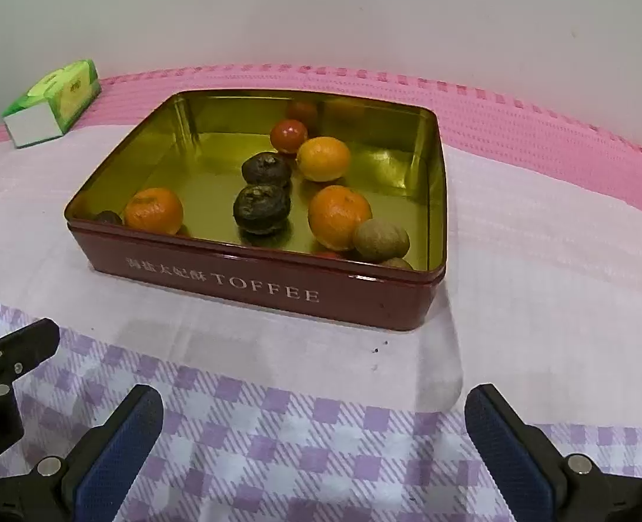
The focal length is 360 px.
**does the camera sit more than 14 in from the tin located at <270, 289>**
Nope.

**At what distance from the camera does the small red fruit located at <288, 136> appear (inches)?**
11.2

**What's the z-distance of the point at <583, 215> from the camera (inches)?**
10.5

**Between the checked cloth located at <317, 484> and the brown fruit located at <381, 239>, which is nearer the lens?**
checked cloth

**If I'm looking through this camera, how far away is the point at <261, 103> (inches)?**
11.5

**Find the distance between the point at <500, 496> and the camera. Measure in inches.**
5.1

